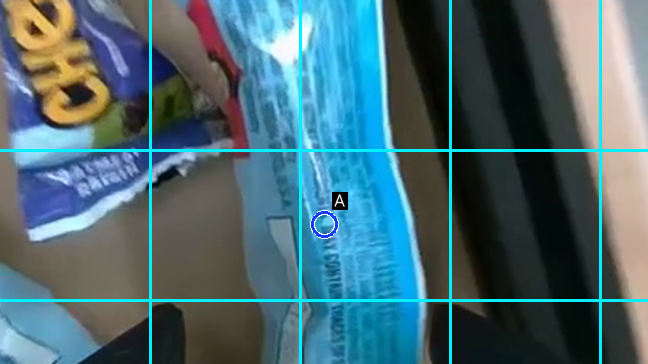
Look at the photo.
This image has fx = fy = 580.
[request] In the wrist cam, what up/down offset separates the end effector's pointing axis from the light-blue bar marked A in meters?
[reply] up by 0.025
